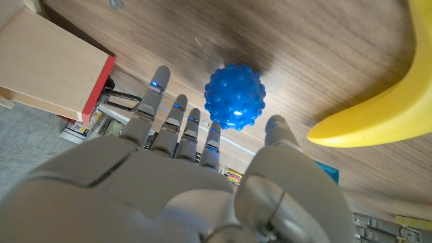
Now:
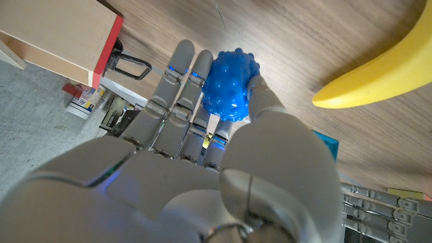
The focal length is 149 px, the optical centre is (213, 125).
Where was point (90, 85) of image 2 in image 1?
[81, 120]
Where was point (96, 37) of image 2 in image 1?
[86, 78]
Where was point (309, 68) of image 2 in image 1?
[302, 106]
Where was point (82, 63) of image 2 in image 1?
[70, 104]
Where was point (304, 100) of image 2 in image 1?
[299, 133]
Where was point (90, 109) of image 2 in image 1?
[85, 133]
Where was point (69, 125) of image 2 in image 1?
[63, 150]
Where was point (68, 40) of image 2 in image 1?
[56, 84]
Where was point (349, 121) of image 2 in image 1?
[348, 153]
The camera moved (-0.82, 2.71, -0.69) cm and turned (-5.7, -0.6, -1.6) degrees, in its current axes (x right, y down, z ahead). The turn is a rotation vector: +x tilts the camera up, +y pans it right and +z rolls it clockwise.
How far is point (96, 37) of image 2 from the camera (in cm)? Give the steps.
Same point in image 1: (86, 78)
Lens distortion: small, but non-square pixels can throw off triangulation
Depth by eye ≈ 20.4 cm
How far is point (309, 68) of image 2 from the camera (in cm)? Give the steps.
Same point in image 1: (302, 106)
Lens distortion: small, but non-square pixels can throw off triangulation
Depth by eye ≈ 17.6 cm
